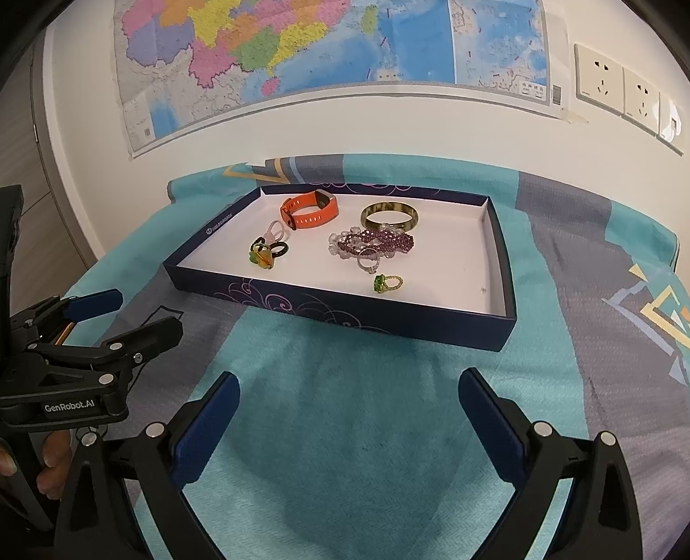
Depth reading at the surface at (334, 335)? Reply in plain English.
Answer:
That's 7.0 in.
Check whether the distance from the camera to the surface at (499, 109) exceeds 5 in. (Y/N)
Answer:
Y
I'd like the distance from the camera to the surface at (433, 474). Reply in plain English.
Answer:
It's about 3.9 in away.
Can you tell me whether the surface at (136, 215) or the surface at (501, 197) is closer to the camera? Reply in plain English.
Answer:
The surface at (501, 197) is nearer the lens.
